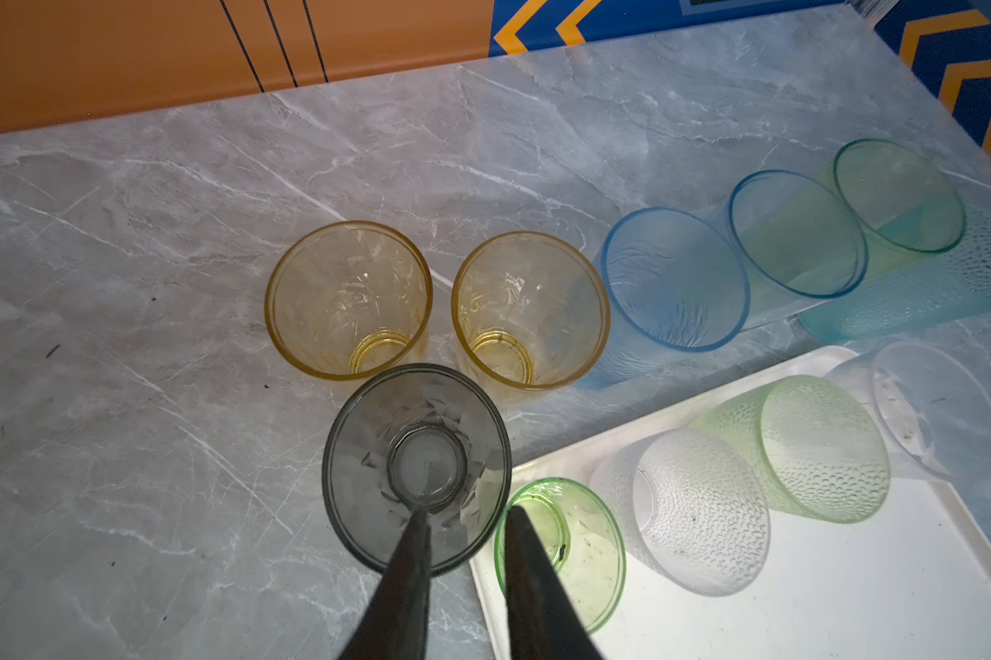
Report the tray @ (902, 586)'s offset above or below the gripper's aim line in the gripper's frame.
217 millimeters down
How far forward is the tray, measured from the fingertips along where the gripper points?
107 millimeters
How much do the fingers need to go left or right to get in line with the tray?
328 millimeters right
